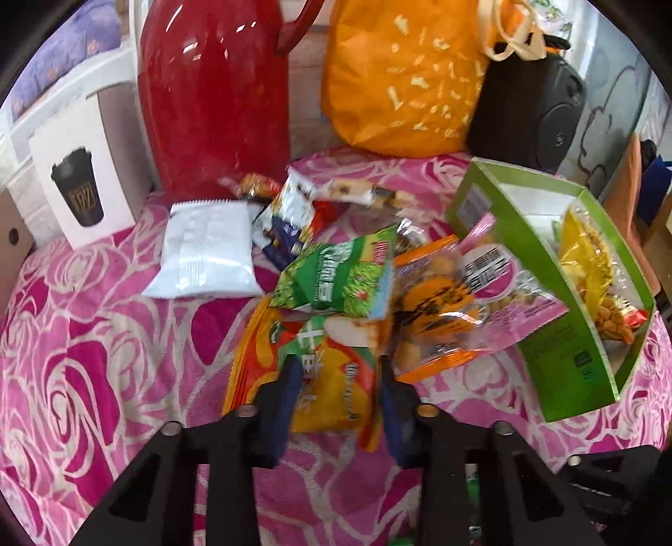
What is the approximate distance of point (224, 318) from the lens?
0.148 meters

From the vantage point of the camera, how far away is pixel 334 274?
0.415ft

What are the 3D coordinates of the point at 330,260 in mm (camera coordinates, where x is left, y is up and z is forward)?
(4, 17, 131)

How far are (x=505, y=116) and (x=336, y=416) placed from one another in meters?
0.400

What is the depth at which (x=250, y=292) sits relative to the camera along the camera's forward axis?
0.150 meters

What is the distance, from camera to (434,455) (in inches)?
2.23

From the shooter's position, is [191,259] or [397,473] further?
[191,259]

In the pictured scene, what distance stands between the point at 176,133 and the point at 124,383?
0.597 ft

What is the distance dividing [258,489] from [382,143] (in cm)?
29.3

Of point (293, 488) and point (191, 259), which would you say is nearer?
point (293, 488)

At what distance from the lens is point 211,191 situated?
186 millimetres

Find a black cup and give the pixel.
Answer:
[80,181]

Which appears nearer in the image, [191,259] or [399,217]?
[191,259]

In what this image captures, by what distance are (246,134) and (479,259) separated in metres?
0.196

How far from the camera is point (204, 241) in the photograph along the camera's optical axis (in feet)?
0.470

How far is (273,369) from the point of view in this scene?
0.128 m

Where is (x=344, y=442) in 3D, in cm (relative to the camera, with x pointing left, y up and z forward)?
(-0.4, -7.6, 11.7)

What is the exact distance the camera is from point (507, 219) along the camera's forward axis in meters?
0.153
